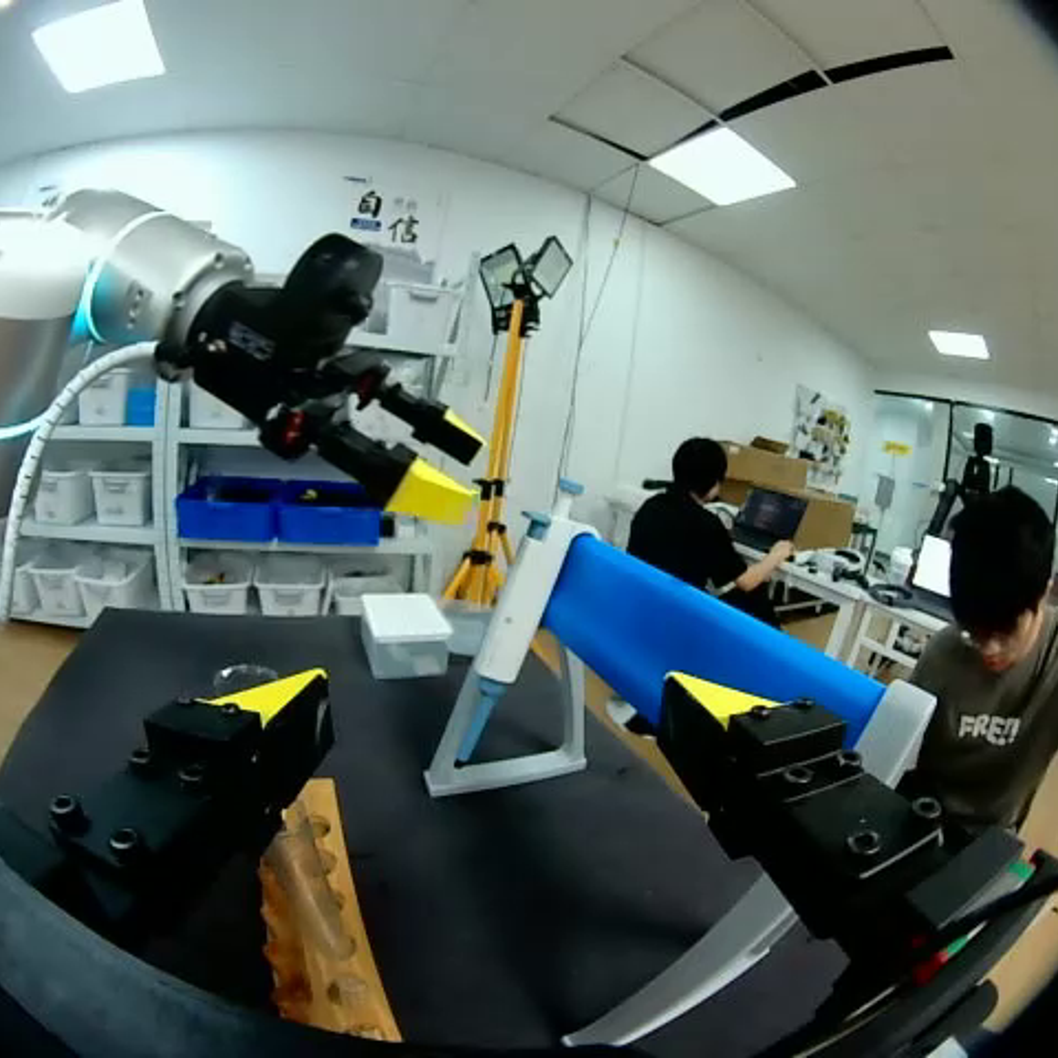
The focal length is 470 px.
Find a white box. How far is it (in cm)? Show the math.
Location: (404, 627)
Endpoints: (362, 635), (450, 635)
Size in the image = 450 - 362 = 88 px
True size: about 11.3 cm
Depth = focal length * true size / size in the image = 470 * 11.3 / 88 = 60.4 cm
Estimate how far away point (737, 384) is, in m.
3.146
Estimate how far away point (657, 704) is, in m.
0.205
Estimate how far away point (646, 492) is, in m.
2.401
